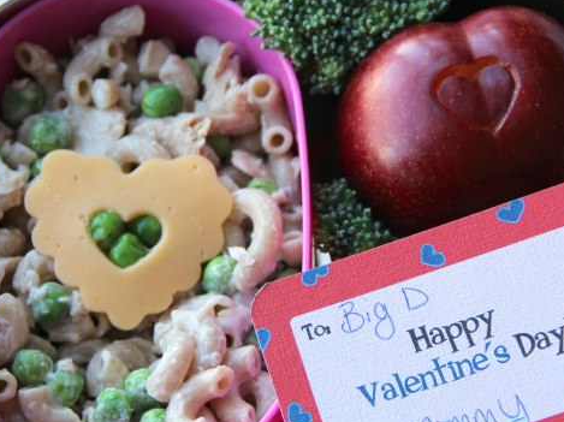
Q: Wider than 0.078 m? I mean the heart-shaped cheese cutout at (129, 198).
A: Nope
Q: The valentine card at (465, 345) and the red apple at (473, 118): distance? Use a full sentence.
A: The vector from the valentine card at (465, 345) to the red apple at (473, 118) has a length of 0.056 m.
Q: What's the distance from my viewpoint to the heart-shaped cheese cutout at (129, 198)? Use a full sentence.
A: The camera sees the heart-shaped cheese cutout at (129, 198) at a depth of 0.247 m.
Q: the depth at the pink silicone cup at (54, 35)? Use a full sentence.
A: From where the picture was taken, the pink silicone cup at (54, 35) is about 0.269 m away.
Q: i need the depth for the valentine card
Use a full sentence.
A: Relative to the camera, the valentine card sits at a depth of 0.206 m.
